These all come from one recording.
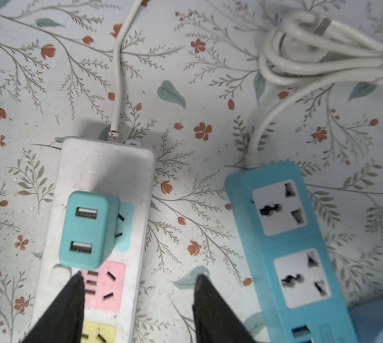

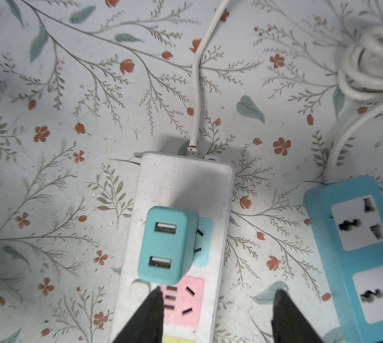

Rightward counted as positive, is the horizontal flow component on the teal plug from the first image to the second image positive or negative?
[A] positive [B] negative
A
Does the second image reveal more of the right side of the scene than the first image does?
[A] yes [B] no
B
